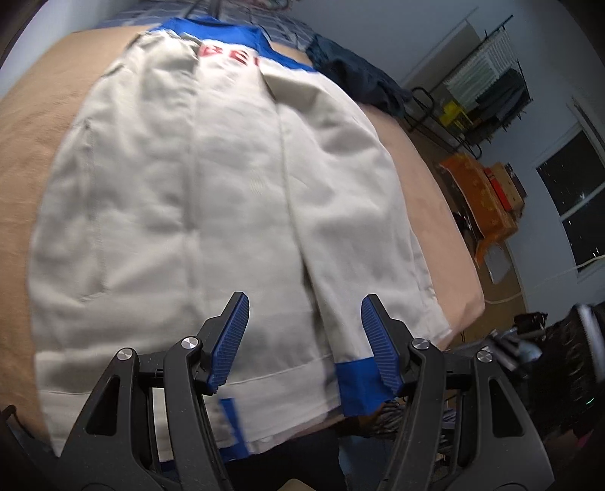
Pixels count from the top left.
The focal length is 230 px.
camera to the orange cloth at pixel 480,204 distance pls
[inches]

57.3 inches.

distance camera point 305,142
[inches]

10.6 inches.

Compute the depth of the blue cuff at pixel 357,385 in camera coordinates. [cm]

14.6 centimeters.

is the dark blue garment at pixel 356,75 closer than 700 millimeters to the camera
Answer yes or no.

Yes.

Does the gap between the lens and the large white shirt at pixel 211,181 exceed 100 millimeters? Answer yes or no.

Yes.

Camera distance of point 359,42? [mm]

1394 millimeters.

